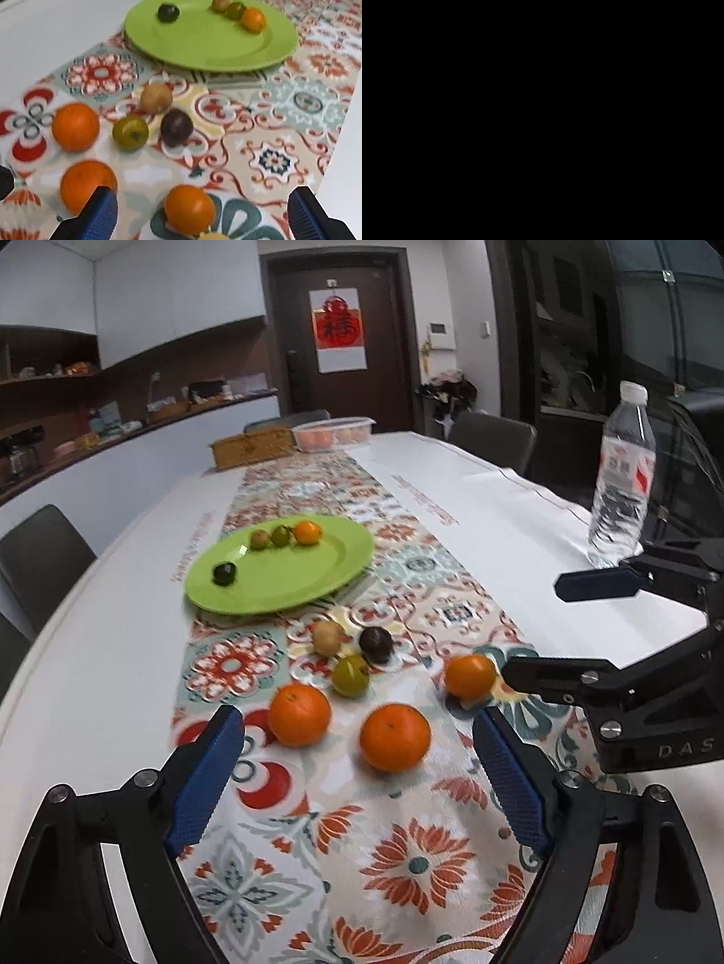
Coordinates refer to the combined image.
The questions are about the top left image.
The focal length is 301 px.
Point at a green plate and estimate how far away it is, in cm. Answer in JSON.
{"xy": [199, 47], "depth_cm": 35.1}
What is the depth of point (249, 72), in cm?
32.6
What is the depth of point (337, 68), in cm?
35.1
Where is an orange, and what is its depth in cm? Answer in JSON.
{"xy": [190, 209], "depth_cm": 17.6}
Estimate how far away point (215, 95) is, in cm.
29.4
